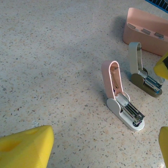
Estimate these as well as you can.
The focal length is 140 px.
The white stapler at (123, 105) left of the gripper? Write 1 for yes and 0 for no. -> 0
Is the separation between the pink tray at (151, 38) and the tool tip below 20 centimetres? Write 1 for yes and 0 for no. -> 0
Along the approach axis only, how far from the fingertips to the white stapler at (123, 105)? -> 9.9 centimetres or so.
